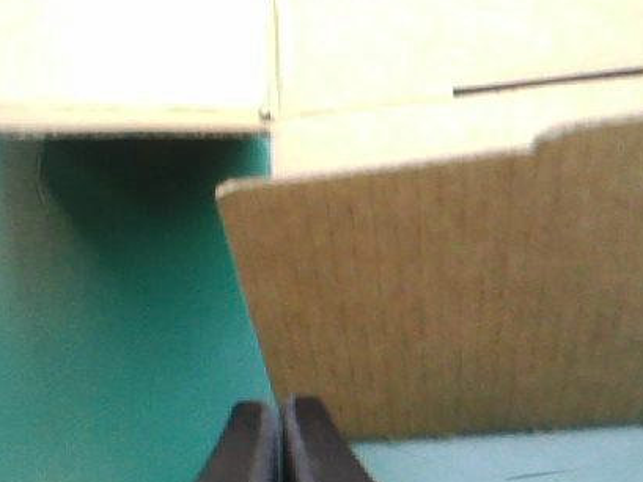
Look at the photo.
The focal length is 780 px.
> dist pixel (587,261) to pixel (85,415)? Answer in centimetres. Format: JSON
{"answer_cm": 15.0}
> camera to pixel (139,449) distance pls
Answer in centimetres. Format: JSON
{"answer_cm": 22.8}
> Pixel (522,2) or pixel (587,261): which one is nearer the camera? Format: JSON
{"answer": "pixel (587,261)"}
